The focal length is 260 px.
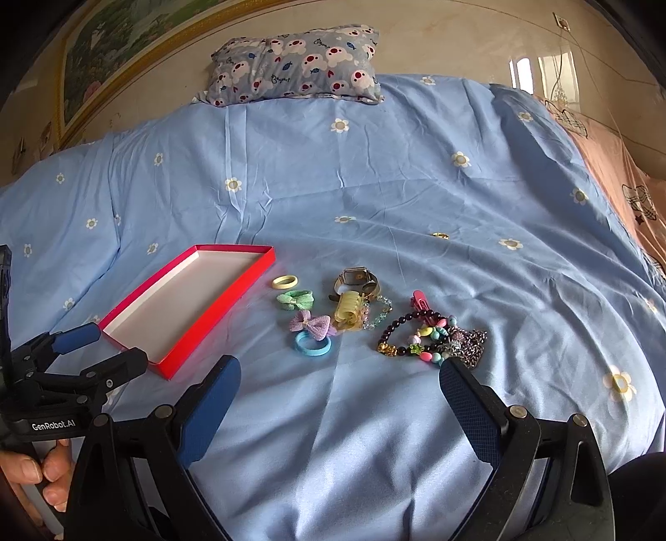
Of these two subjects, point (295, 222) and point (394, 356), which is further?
point (295, 222)

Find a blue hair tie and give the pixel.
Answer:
(311, 345)

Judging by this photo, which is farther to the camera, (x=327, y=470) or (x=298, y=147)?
(x=298, y=147)

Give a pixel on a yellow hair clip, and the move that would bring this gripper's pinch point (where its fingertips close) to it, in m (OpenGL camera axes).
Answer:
(350, 313), offset (0.011, 0.007, -0.137)

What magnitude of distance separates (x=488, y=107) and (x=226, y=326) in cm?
85.1

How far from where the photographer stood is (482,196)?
49.8 cm

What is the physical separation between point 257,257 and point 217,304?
16.7cm

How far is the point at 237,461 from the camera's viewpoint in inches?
5.72

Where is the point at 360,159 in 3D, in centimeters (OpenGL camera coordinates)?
(5.5, 31.7, -58.5)

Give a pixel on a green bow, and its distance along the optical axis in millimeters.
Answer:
(295,299), 306 millimeters

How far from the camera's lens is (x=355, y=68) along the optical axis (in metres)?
0.494

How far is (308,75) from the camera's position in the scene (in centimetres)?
50.9

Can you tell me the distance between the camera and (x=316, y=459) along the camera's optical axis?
14.2 cm

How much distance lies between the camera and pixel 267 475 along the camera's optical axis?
13.5 cm

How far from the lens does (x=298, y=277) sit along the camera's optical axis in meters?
0.382

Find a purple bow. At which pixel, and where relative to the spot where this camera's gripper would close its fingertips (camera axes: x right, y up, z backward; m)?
(311, 324), offset (-0.028, -0.003, -0.130)

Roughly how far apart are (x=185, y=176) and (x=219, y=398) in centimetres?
75.0

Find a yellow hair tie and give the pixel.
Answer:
[285, 281]

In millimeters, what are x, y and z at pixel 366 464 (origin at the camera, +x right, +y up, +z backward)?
(19, -117, -138)

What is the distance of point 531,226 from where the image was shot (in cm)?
43.3

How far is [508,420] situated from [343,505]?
0.123m

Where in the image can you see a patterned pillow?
(295, 66)

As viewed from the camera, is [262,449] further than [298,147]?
No
